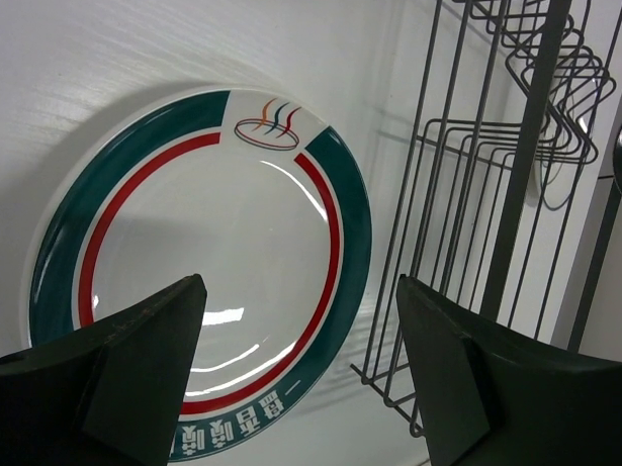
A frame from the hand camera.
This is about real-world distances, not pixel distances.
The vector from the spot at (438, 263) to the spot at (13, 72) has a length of 0.344 meters.
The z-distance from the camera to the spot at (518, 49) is 0.386 meters.
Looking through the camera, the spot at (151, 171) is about 0.181 meters away.
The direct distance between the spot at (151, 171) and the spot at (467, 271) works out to 0.354 meters.
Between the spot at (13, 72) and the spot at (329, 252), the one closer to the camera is the spot at (13, 72).
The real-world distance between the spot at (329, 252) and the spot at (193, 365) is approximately 0.111 meters.
